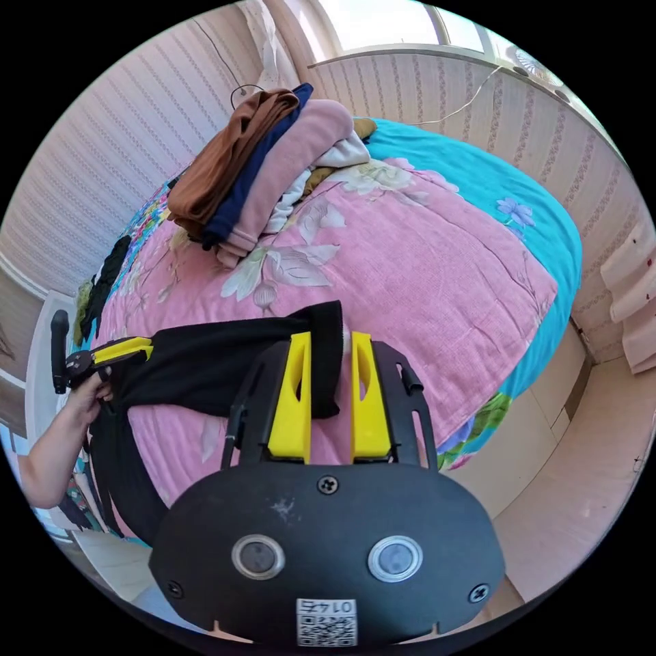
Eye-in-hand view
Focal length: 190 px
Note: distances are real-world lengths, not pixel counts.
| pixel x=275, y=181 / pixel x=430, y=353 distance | 30.3 centimetres |
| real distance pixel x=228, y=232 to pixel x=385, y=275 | 21.2 centimetres |
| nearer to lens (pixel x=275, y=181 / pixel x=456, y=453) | Pixel x=456, y=453 |
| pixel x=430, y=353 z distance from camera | 15.7 centimetres |
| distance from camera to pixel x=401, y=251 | 19.9 centimetres |
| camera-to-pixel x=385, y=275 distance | 19.3 centimetres |
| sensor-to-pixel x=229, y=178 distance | 18.4 centimetres |
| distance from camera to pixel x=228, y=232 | 21.8 centimetres |
